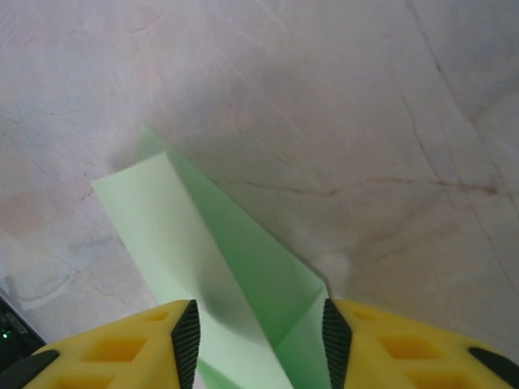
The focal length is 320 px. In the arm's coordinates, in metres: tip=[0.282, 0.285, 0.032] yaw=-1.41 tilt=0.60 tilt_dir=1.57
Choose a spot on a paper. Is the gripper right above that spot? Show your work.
Paper: at (243, 267)
Where the gripper would land: (290, 284)
Error right in the image: about -0.017 m
Error up in the image: about 0.002 m
Image right, in the arm's axes = (cos(yaw), sin(yaw)) = (cos(-1.41), sin(-1.41)) = (0.160, -0.987)
Image up, in the arm's axes = (-sin(yaw), cos(yaw)) = (0.987, 0.160)
Move = error right * image right + error up * image up = -0.017 * (0.160, -0.987) + 0.002 * (0.987, 0.160) = (-0.001, 0.017) m
Target = tip + move = (0.282, 0.285) + (-0.001, 0.017) = (0.281, 0.302) m
Distance to move = sqrt((-0.001)^2 + 0.017^2) = 0.017 m
Lined up (within 0.02 m)? 0.017 < 0.02, so yes
